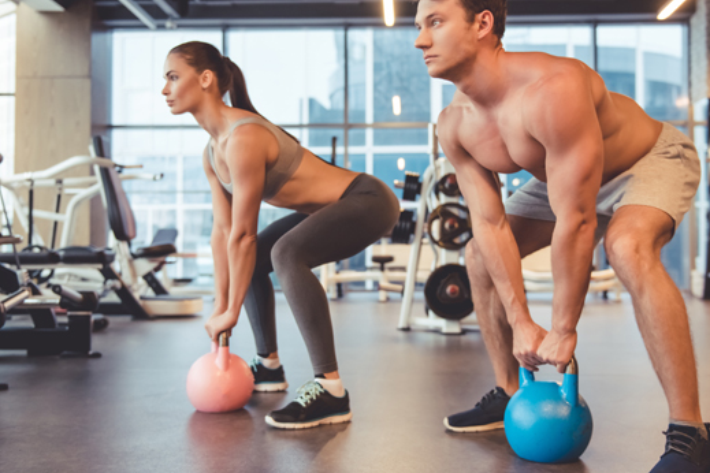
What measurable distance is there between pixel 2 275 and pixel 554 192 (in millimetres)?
2859

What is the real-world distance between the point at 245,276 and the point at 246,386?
14.7 inches

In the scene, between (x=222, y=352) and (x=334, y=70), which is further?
(x=334, y=70)

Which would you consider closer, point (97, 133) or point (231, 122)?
point (231, 122)

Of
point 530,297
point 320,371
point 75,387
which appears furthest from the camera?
point 530,297

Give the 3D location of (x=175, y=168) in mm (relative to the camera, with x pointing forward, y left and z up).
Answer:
(8822, 2347, 889)

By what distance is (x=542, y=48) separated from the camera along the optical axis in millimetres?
8679

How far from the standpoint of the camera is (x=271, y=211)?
9.00 metres

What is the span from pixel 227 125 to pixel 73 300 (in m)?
2.00

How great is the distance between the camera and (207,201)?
888 cm

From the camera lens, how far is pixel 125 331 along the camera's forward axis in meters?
4.40

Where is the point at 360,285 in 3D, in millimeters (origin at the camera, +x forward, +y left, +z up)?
(9069, -75, -656)

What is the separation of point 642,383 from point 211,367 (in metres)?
1.59

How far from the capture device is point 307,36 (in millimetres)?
8943

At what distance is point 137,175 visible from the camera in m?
5.69

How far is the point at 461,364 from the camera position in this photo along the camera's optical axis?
119 inches

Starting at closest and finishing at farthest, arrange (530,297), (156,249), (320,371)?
1. (320,371)
2. (156,249)
3. (530,297)

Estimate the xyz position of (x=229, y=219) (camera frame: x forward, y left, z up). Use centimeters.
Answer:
(226, 42, 6)

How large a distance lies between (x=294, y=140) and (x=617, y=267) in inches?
44.1

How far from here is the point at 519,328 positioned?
150 centimetres

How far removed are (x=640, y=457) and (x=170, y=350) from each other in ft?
8.26

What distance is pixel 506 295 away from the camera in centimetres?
158

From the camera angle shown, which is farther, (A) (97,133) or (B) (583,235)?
(A) (97,133)
